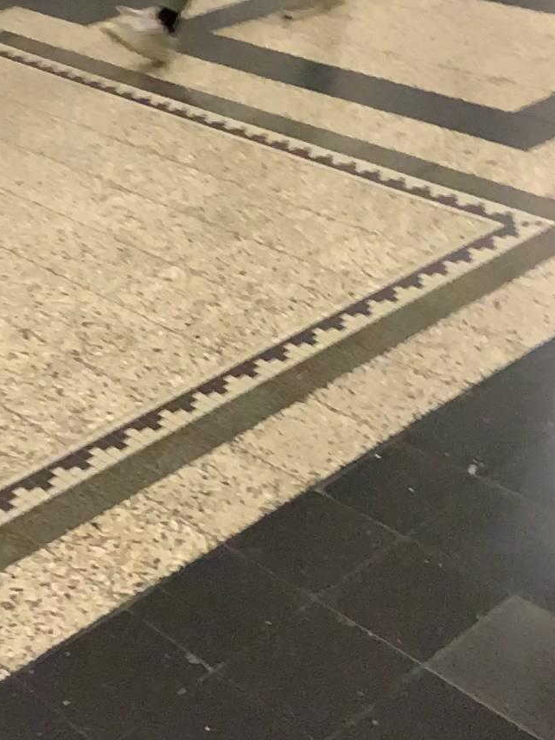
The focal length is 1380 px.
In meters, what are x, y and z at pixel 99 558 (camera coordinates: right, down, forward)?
(-0.28, 0.29, 2.16)

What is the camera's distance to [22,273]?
10.1 ft

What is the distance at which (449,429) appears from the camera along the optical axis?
8.00 ft

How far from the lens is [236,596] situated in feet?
6.78

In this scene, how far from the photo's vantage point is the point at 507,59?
417cm

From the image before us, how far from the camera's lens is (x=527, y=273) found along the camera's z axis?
117 inches

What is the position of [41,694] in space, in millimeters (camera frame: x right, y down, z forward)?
(-325, 445, 1903)

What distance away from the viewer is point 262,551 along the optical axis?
2.16 meters

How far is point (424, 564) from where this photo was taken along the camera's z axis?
2.12 m

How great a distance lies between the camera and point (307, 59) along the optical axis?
13.8ft

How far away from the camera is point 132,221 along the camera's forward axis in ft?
10.8

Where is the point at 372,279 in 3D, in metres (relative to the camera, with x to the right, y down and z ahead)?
(0.20, -0.20, 2.98)
